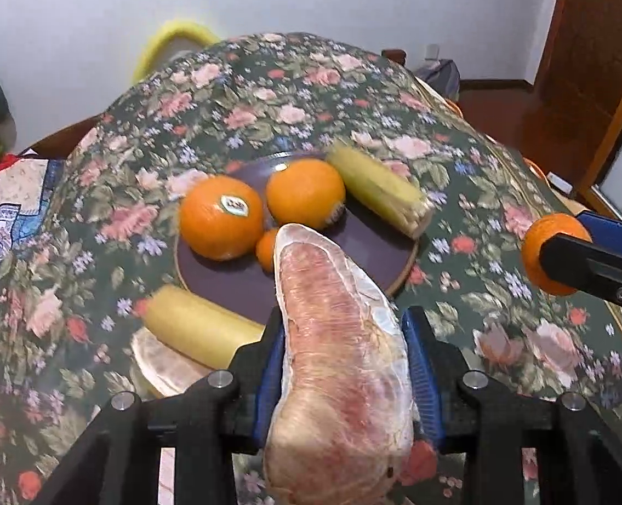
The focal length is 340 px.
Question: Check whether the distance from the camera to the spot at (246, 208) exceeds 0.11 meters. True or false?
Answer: true

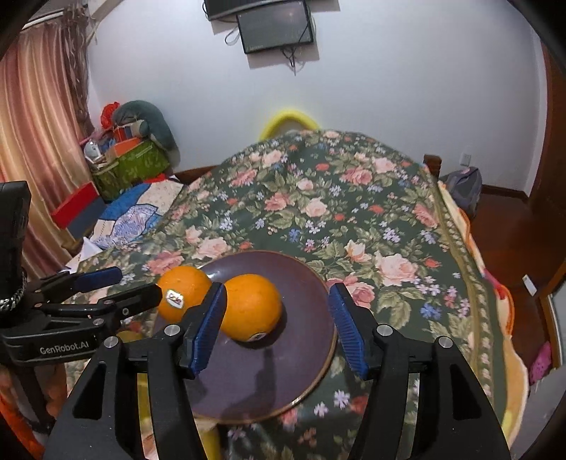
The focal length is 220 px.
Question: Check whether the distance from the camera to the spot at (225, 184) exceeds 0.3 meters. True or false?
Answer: true

